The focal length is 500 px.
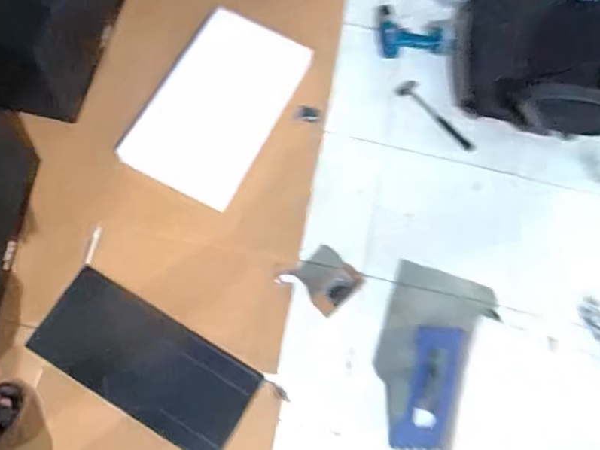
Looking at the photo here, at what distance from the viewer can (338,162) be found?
54.57 inches

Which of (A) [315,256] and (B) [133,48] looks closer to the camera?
(A) [315,256]

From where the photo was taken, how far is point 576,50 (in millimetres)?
1311

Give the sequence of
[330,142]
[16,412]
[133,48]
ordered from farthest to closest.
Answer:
[133,48]
[330,142]
[16,412]

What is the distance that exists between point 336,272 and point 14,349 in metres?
0.783

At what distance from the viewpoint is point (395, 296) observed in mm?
1269

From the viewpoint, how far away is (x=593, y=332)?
4.194ft

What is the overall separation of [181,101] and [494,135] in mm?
878

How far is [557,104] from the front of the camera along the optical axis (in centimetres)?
131.9

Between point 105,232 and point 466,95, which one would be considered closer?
point 105,232

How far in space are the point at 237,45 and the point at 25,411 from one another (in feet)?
3.522

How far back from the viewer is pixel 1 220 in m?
1.169

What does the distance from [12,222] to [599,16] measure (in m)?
1.567

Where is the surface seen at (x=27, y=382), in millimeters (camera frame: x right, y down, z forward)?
(-631, 365, 1131)

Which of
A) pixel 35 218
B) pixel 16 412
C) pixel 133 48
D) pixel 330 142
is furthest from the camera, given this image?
pixel 133 48

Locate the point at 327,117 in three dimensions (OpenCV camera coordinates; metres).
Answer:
(0.076, -0.307, 1.412)

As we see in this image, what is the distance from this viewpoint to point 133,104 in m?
1.537

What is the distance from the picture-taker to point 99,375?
46.11 inches

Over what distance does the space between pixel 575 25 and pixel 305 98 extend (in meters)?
0.737

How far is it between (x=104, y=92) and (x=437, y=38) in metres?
1.022

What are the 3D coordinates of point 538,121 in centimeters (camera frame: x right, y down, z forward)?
(64.5, -28.0, 136.4)

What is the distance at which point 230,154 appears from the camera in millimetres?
1351

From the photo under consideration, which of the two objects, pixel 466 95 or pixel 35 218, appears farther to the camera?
pixel 466 95
